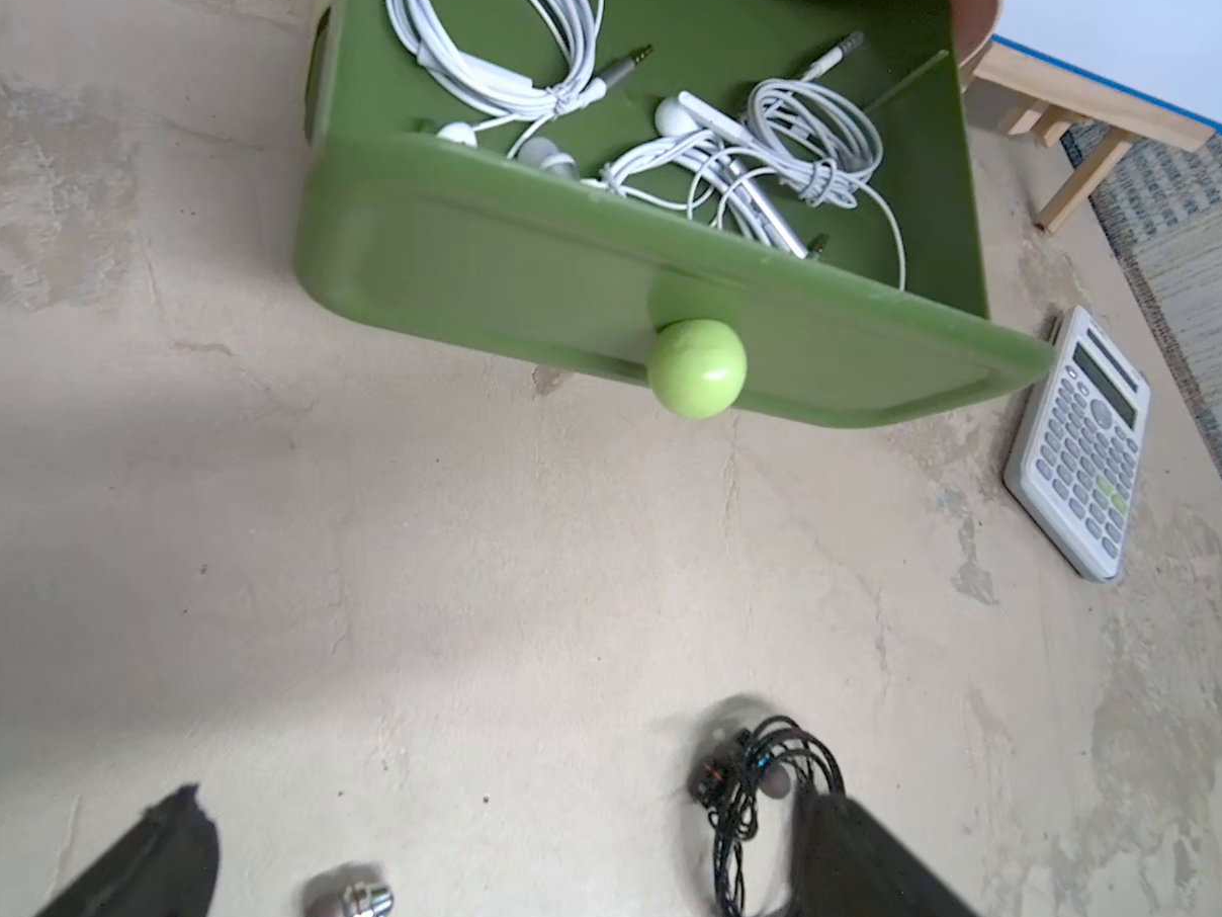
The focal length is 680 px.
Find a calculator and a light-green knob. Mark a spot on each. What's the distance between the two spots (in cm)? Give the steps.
Calculator: at (1076, 451), depth ≈ 38.8 cm
Light-green knob: at (699, 367), depth ≈ 15.9 cm
Gap across the image ≈ 27.9 cm
Depth gap = 38.8 - 15.9 = 22.9 cm
Distance = √(gap across the image² + depth gap²) = √(27.9² + 22.9²) = 36.1 cm
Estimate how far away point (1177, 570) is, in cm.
42.1
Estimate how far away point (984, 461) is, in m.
0.375
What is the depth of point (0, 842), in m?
0.165
